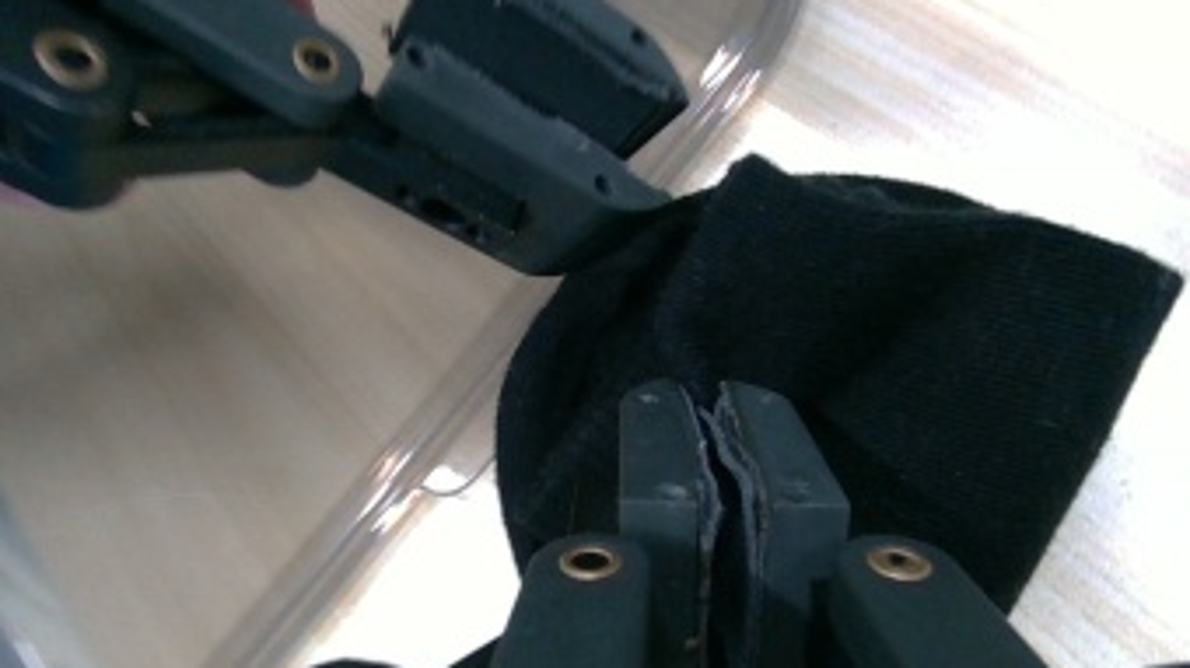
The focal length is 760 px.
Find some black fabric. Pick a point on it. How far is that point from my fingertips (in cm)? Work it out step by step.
Where the fingertips would meet: pixel (692, 441), depth ~ 11.2 cm
Black fabric: pixel (946, 320), depth ~ 8.8 cm
Forward = object depth - fingertip depth = 8.8 - 11.2 = -2.4 cm
Right of the fingertips ~ 2.7 cm
Down from the fingertips ~ -1.5 cm
Straight-line distance = sqrt(forward**2 + right**2 + down**2) = sqrt((-2.4)**2 + 2.7**2 + (-1.5)**2) = 3.9 cm
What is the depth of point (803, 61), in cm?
15.3
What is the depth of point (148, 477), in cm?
17.3
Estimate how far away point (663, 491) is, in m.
0.074
